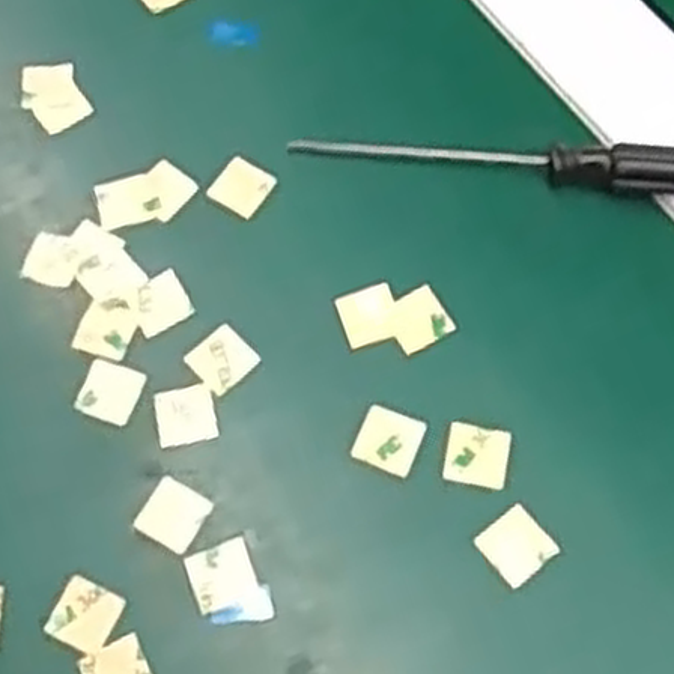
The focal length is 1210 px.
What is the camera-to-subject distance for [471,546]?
30.7 cm

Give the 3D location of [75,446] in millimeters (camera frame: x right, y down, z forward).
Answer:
(-69, 29, 321)

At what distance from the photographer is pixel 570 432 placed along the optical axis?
12.53 inches

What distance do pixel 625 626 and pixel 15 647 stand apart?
0.148m

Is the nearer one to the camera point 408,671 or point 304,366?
point 408,671

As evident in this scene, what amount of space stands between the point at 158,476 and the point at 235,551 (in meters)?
0.029

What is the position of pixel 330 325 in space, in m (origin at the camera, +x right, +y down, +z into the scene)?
(-0.002, -0.003, 0.332)

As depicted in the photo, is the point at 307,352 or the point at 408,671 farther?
the point at 307,352

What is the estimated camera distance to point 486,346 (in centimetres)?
32.8

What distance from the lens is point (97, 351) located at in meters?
0.330

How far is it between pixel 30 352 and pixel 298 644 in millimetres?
107

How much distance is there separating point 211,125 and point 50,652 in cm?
15.4

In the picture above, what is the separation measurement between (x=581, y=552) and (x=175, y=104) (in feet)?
0.570

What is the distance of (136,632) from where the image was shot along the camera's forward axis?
301mm

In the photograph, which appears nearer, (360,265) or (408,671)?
(408,671)

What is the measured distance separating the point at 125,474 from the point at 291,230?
0.083 m

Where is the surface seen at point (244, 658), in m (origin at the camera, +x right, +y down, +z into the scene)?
(-0.022, 0.077, 0.298)

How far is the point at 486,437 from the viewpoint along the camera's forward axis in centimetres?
31.7

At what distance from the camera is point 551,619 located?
0.980 ft

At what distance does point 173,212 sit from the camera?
0.348 m

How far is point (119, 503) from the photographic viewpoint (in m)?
0.314
